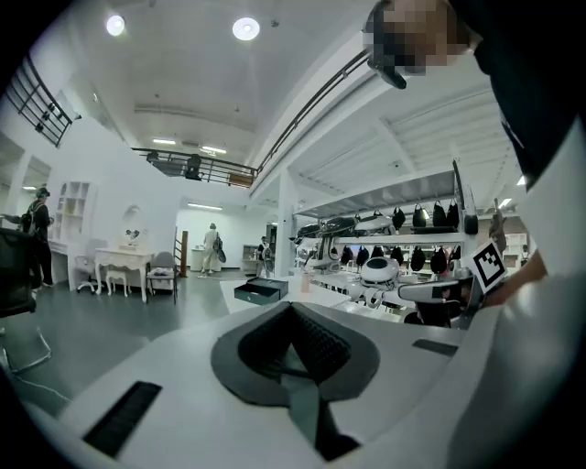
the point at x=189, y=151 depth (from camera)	17.5 feet
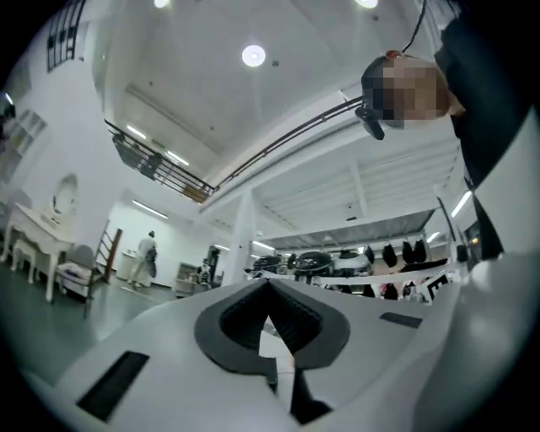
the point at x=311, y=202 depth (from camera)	8.1 feet
